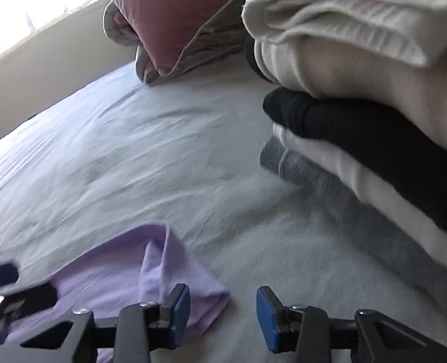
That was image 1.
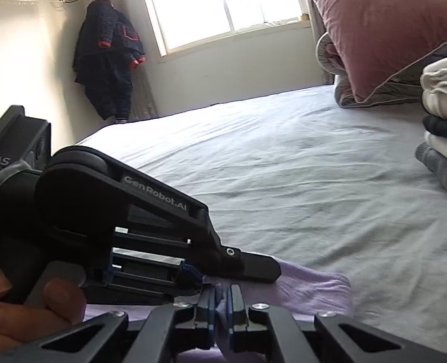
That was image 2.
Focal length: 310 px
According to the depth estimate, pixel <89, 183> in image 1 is 38.4 cm from the camera.
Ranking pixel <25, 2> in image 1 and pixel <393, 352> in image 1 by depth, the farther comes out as pixel <25, 2> in image 1.
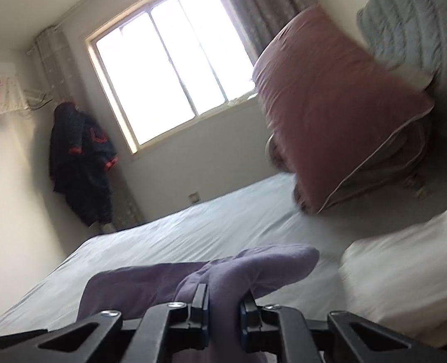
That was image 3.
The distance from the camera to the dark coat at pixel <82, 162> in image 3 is 256.6 cm.
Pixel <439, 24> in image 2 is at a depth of 52.9 cm.
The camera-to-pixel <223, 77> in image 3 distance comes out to 270.5 cm.
